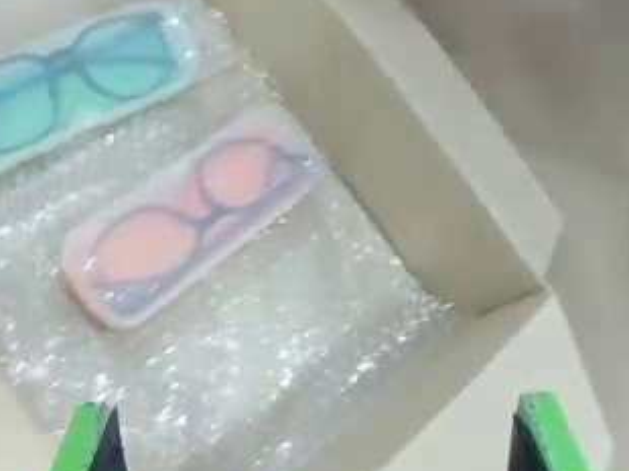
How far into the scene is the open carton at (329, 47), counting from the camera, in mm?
around 430 millimeters

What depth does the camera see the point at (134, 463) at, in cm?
around 37.3 centimeters

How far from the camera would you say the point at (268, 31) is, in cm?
around 45.8 centimeters

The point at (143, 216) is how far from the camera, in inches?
around 16.3 inches

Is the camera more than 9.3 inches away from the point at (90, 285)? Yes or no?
yes

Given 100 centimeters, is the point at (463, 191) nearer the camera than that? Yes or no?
yes

